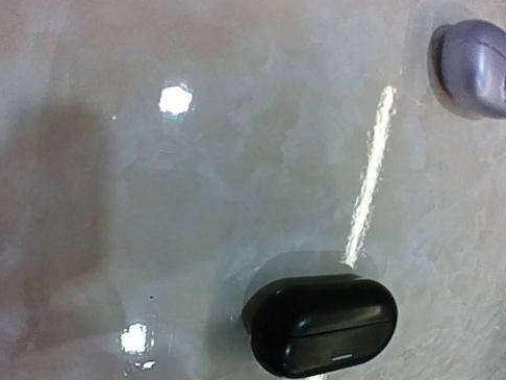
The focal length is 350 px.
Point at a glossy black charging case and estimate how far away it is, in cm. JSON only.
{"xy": [310, 326], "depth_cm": 12.4}
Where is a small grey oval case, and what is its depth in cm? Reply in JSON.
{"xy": [484, 66], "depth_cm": 12.7}
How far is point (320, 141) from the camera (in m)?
0.130
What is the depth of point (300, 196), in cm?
13.3
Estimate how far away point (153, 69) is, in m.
0.098
